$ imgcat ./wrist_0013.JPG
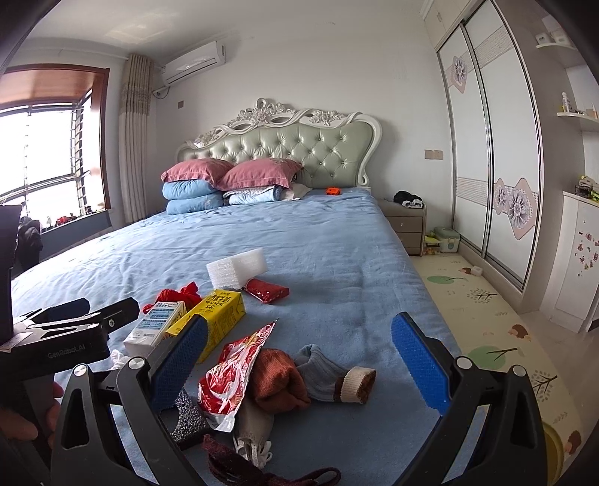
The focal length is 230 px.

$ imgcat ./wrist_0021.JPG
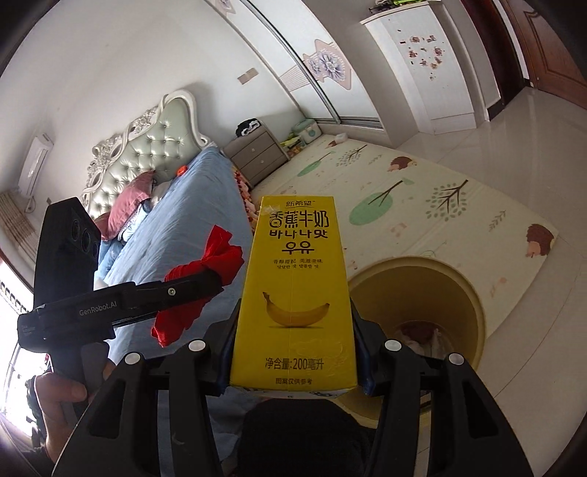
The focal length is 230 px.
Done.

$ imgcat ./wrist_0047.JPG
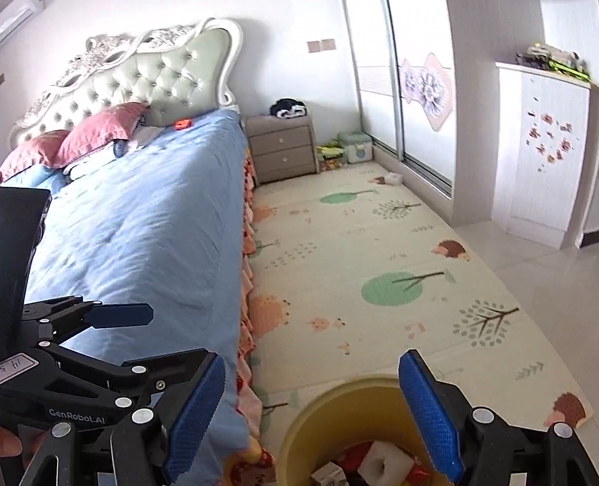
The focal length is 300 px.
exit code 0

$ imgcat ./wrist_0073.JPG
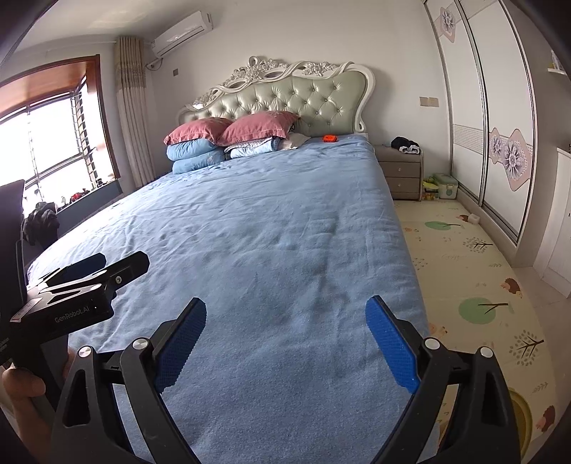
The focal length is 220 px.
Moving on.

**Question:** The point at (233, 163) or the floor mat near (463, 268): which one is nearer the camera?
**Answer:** The floor mat near (463, 268) is nearer.

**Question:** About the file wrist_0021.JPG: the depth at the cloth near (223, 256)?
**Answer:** Somewhere near 0.5 feet.

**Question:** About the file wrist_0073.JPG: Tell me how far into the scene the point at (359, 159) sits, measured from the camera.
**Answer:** The depth is 3.0 feet.

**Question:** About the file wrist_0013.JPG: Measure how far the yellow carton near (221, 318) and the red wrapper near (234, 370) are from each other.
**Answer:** Roughly 0.4 feet in a straight line.

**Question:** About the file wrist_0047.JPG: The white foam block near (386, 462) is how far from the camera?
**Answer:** 1.4 feet.

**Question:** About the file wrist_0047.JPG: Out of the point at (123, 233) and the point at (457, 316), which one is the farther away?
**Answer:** The point at (457, 316), I'd say.

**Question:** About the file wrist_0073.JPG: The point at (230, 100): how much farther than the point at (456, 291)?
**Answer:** 3.6 feet.

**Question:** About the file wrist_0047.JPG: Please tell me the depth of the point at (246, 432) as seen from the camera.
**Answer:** I'd estimate 1.2 feet.

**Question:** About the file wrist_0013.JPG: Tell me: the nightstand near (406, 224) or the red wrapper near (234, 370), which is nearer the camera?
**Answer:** The red wrapper is nearer the lens.

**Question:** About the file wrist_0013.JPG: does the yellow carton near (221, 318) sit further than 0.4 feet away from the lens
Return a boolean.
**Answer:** true

